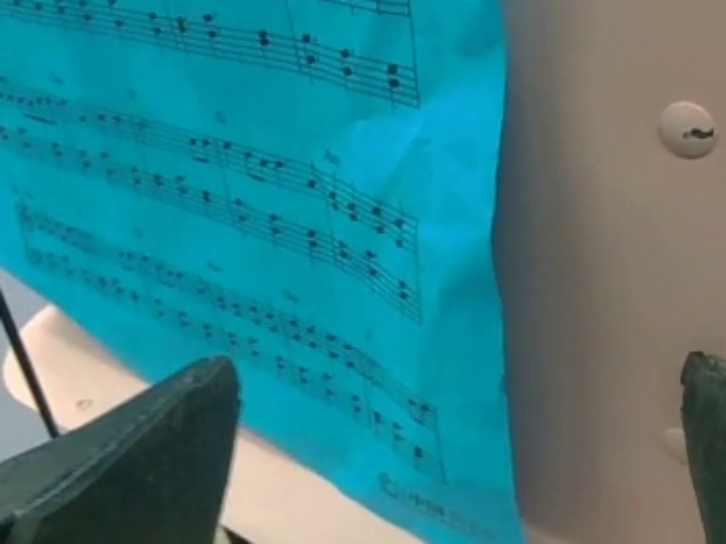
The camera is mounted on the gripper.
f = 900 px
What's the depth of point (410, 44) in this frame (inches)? 5.4 in
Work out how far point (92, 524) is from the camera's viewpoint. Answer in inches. 3.7 in
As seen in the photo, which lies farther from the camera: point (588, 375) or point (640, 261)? point (588, 375)
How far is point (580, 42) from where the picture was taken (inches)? 4.8 in
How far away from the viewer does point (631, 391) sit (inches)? 6.1 in
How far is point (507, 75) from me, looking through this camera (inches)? 5.3 in
